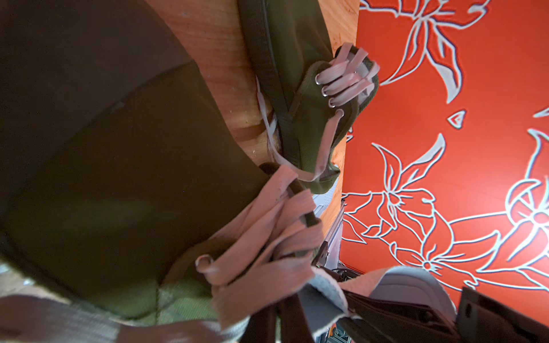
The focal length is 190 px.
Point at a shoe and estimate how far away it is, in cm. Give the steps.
Position in the image: (319, 89)
Opposite edges: (268, 99), (376, 74)
Apparent size = √((376 - 268)² + (99 - 74)²) = 111 px
Real size ≈ 10.8 cm
Distance from the camera = focal length · real size / apparent size = 190 · 10.8 / 111 = 18.5 cm
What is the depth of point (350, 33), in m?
0.440
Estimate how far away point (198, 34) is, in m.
0.134
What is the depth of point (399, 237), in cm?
65.1
